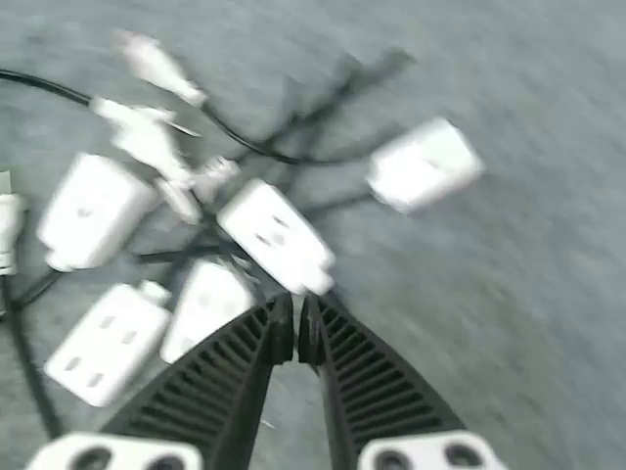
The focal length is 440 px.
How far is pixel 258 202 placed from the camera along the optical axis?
209 millimetres

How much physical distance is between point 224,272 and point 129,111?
10.3 cm

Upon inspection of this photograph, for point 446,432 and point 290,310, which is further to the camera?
point 290,310

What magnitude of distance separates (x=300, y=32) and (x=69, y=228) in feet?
0.564

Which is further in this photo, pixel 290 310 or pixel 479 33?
pixel 479 33

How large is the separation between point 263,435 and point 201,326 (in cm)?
6.1

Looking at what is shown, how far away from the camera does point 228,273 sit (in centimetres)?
21.1

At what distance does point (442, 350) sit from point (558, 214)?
10.5 centimetres

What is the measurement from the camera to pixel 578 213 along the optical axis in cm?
25.5

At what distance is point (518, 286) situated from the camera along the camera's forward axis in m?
0.241

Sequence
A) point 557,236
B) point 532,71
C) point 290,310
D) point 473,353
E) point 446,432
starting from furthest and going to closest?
point 532,71 > point 557,236 > point 473,353 > point 290,310 > point 446,432

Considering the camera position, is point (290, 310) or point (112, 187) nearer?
point (290, 310)

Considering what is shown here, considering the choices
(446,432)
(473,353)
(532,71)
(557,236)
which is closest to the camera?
(446,432)

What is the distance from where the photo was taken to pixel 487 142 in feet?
0.860

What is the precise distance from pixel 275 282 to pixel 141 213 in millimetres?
78

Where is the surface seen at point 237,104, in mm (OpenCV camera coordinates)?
(-49, -75, 254)

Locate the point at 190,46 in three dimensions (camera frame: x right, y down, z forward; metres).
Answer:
(-0.078, -0.111, 0.261)

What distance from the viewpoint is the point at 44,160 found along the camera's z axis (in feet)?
0.769

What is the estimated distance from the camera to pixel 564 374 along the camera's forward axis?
0.757 ft

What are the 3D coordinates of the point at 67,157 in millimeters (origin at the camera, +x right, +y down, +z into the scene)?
(-136, -42, 236)

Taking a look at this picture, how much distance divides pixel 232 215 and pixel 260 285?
4.2cm

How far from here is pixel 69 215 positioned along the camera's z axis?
0.207m

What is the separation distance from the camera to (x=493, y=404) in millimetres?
223
